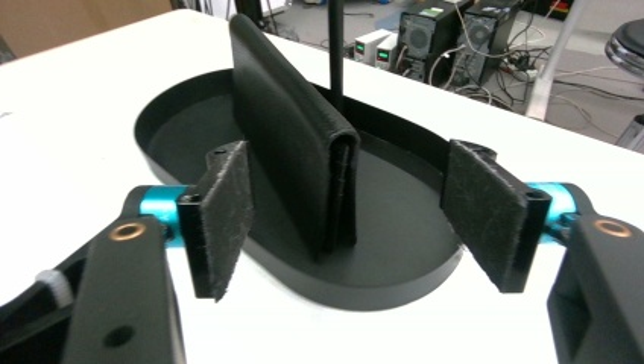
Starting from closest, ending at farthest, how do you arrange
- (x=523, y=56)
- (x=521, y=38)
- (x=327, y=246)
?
(x=327, y=246) < (x=523, y=56) < (x=521, y=38)

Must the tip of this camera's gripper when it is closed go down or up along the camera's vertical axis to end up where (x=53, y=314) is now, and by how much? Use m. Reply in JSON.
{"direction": "down", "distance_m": 0.017}

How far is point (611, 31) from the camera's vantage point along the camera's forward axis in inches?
49.98

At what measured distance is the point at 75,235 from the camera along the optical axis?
0.761 feet

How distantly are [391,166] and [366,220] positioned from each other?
6.1 centimetres

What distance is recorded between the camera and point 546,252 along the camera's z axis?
20.6 centimetres

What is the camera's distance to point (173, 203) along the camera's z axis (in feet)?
0.27

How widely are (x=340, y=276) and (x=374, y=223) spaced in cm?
4.8

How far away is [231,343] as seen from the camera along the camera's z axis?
6.89 inches

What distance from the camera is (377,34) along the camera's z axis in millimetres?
1747

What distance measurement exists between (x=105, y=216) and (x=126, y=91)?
0.20 m

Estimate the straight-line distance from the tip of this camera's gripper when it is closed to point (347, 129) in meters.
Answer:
0.05

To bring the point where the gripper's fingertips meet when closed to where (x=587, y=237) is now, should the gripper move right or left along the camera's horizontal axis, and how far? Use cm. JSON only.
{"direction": "right", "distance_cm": 4.2}

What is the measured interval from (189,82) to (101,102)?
121 millimetres

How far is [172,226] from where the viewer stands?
7.8 centimetres

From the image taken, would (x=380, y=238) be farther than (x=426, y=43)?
No

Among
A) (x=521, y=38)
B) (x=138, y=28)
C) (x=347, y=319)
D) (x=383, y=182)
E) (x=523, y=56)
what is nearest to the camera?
(x=347, y=319)

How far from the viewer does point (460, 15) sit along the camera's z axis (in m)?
1.42

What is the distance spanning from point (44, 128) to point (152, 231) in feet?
1.21

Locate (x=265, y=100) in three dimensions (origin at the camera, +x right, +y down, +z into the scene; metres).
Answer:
(-0.039, -0.055, 0.227)

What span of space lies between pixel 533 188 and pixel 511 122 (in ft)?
0.91

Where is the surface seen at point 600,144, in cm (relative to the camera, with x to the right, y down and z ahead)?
(23.9, -3.1, 28.0)

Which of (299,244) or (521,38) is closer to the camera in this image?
(299,244)

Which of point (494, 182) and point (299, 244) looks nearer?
point (494, 182)

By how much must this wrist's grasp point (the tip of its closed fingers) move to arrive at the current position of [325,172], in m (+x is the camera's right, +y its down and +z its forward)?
(-0.007, -0.011, 0.047)

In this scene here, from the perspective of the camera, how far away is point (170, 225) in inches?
3.09

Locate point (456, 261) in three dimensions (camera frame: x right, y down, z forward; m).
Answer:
(0.074, 0.044, 0.180)
